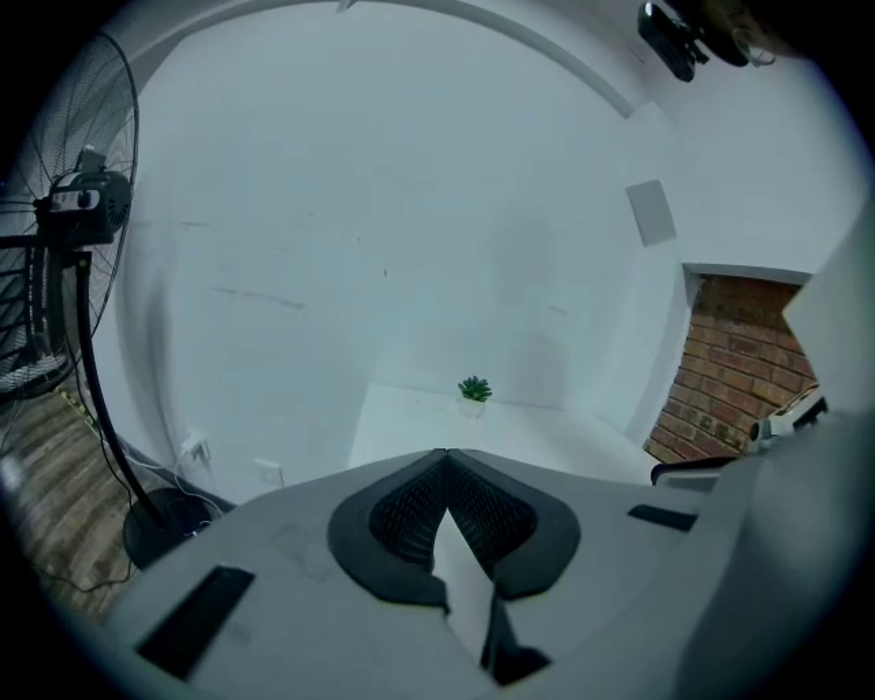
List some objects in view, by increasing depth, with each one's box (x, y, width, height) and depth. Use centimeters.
- green potted plant: [458, 376, 34, 42]; 42.4 cm
- white wall socket: [254, 458, 30, 30]; 45.3 cm

